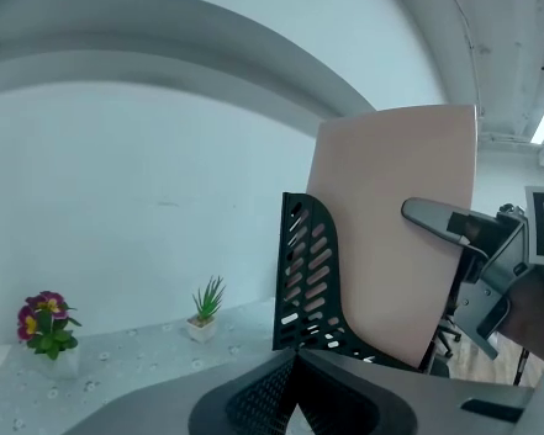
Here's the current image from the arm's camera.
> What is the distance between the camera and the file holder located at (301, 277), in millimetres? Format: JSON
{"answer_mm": 274}
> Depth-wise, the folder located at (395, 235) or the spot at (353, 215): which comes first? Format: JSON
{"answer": "folder located at (395, 235)"}
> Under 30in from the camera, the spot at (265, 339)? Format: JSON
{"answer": true}
